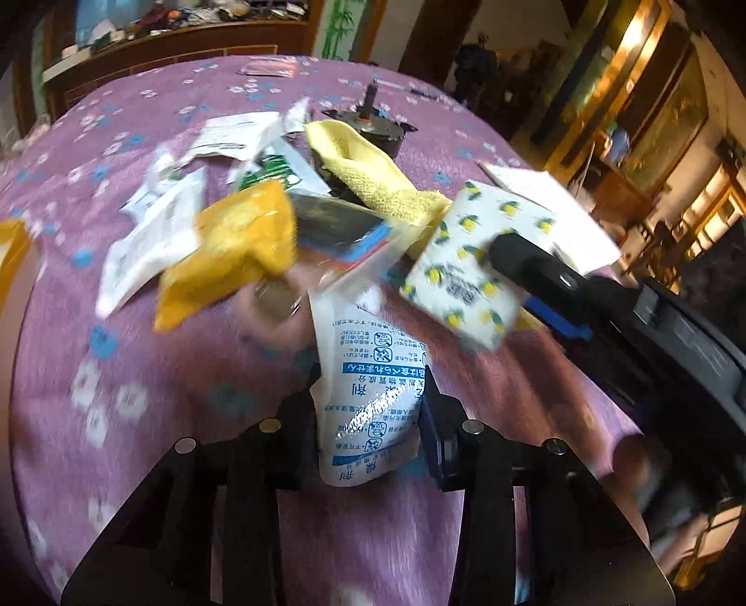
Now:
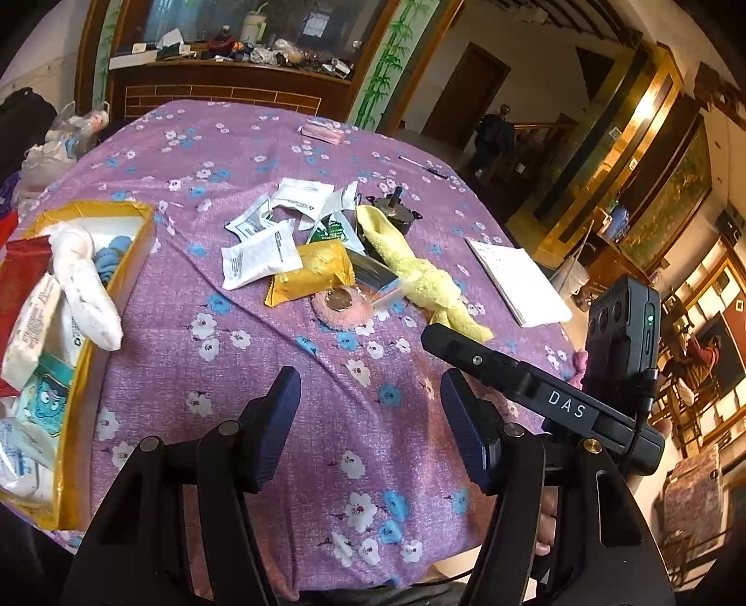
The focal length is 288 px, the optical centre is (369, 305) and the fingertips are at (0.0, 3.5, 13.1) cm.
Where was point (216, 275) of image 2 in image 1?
[100, 290]
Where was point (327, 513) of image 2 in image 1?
out of view
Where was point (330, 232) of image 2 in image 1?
[266, 173]
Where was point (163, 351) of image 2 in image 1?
[52, 437]
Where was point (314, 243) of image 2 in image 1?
[231, 197]
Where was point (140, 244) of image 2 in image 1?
[12, 275]
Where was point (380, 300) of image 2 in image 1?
[351, 276]
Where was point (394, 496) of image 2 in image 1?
out of view
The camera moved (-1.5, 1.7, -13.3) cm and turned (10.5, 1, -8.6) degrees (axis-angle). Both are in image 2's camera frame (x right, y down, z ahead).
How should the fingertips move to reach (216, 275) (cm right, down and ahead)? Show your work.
Same point in image 1: (100, 290)
Lens distortion: too large to triangulate
Depth ≈ 24.6 cm
Right of the camera ≈ -14.6 cm
Down from the camera ≈ -2.8 cm
Offset = (right, down, depth) − fingertips = (-14.6, -2.8, 24.6) − (0.0, 3.5, 13.1) = (-14.6, -6.3, 11.5) cm
Between the fingers? no
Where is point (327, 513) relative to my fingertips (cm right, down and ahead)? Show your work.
Same point in image 1: out of view, so can't triangulate
Depth ≈ 15.1 cm
Right of the camera ≈ -2.8 cm
Down from the camera ≈ 13.6 cm
Offset = (right, down, depth) − fingertips = (-2.8, 13.6, 15.1) − (0.0, 3.5, 13.1) = (-2.8, 10.1, 2.0) cm
Between the fingers? no
